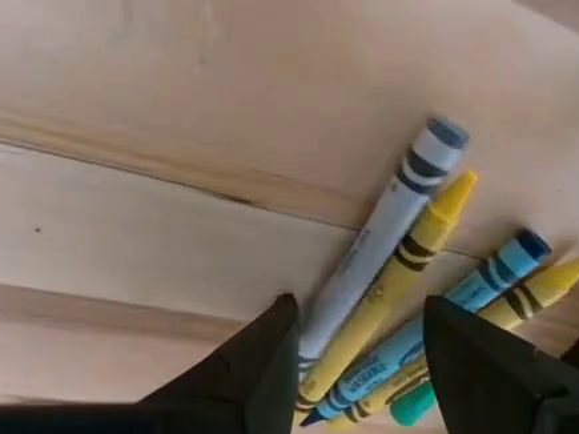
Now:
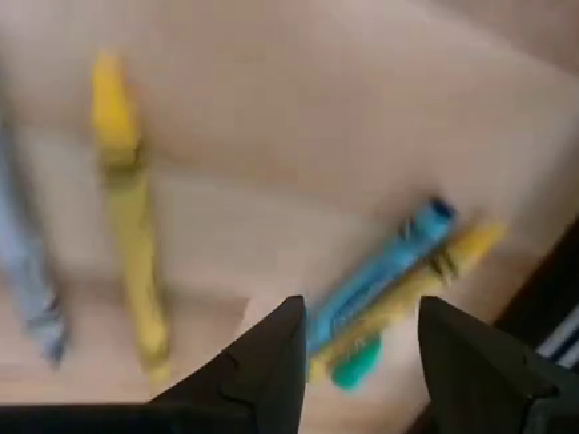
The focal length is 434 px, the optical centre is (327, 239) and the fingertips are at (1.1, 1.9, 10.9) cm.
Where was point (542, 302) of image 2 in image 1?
out of view
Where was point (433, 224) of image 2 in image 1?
[518, 258]
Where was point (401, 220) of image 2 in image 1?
[486, 254]
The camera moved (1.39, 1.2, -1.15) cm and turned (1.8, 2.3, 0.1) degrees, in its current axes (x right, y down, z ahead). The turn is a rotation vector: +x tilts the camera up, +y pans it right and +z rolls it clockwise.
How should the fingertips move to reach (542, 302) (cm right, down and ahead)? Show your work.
Same point in image 1: out of view, so can't triangulate
Estimated depth ~ 13.9 cm
Right of the camera = (x - centre x) * depth / focal length = (542 - 327) * 13.9 / 434 = 6.9 cm
Down from the camera = (y - centre y) * depth / focal length = (302 - 239) * 13.9 / 434 = 2.0 cm
From the fingertips = (right, down, depth) - fingertips = (6.9, 2.0, 13.9) - (1.1, 1.9, 10.9) = (5.8, 0.1, 3.0) cm
Would the fingertips close on that exact spot? no
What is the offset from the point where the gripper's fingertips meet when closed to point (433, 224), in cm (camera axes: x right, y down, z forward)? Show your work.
Same point in image 1: (518, 258)
Lens distortion: small
Without the rotation = (518, 258) rotated by (-1.8, -2.3, -0.1) degrees = (498, 271)
Disparity in x = 498 - 433 = 65 px
Pixels from centre = 498 - 327 = 171 px
Depth = (focal length * move right - pixels from centre * move ahead) / disparity = (434 * 1.39 - 171 * (-1.15)) / 65 = (603.26 - (-196.65)) / 65 = 799.91 / 65 = 12.3 cm
Right of the camera = (x - centre x) * depth / focal length = (433 - 327) * 12.3 / 434 = 3.0 cm
Down from the camera = (y - centre y) * depth / focal length = (224 - 239) * 12.3 / 434 = -0.4 cm
From the fingertips = (right, down, depth) - fingertips = (3.0, -0.4, 12.3) - (1.1, 1.9, 10.9) = (1.9, -2.3, 1.4) cm
Would the fingertips close on that exact spot? no
